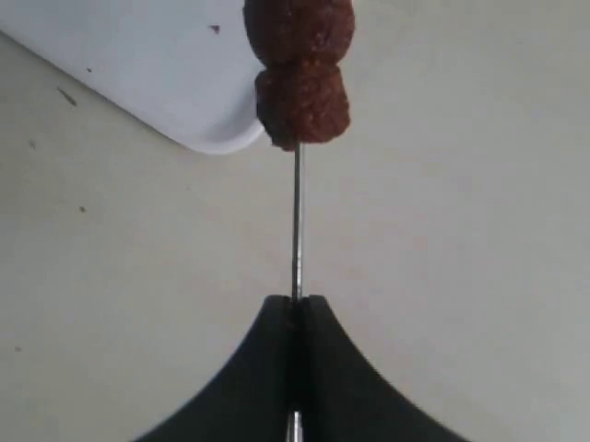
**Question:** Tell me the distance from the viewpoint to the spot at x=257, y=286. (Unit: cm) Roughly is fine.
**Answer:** 24 cm

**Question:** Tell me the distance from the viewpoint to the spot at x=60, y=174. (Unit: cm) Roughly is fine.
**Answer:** 25 cm

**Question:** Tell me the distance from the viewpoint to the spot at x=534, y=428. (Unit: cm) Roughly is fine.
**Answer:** 22 cm

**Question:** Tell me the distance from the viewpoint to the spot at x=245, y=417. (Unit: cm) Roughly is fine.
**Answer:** 7 cm

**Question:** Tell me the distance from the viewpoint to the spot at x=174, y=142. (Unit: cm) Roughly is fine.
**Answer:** 25 cm

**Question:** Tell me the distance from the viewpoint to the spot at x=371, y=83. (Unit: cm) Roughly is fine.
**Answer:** 25 cm

